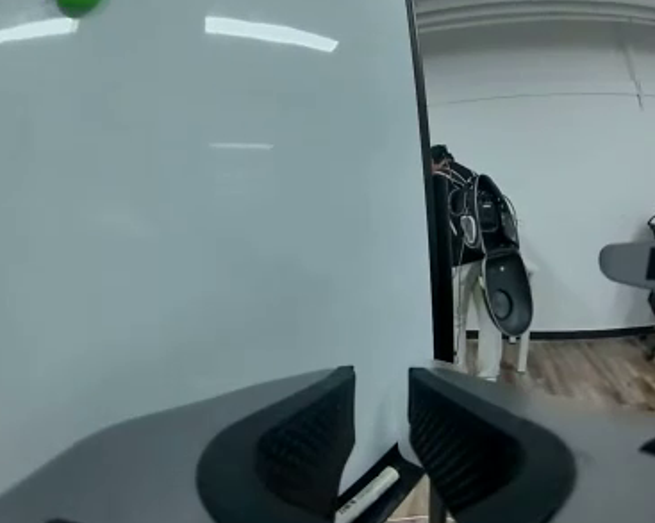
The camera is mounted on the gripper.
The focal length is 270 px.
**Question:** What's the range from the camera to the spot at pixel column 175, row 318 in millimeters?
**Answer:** approx. 148 mm

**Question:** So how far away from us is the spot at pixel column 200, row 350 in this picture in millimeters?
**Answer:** approx. 157 mm

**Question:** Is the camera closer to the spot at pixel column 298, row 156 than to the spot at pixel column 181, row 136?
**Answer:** no

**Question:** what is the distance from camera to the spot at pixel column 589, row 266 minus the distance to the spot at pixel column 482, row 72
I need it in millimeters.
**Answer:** approx. -250 mm

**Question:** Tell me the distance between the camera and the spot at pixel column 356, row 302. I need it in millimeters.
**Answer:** approx. 243 mm

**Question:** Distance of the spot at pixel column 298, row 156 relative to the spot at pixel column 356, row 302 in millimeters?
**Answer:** approx. 134 mm

